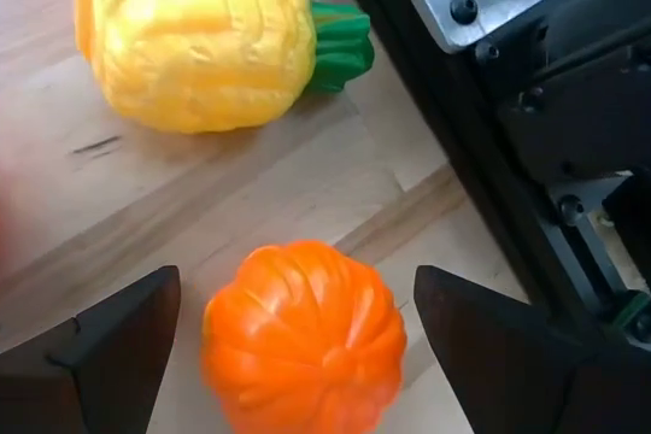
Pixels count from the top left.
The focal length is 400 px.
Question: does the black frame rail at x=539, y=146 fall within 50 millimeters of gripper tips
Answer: no

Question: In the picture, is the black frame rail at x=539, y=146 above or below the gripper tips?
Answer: above

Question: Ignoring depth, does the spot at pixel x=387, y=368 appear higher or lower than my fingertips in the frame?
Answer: lower

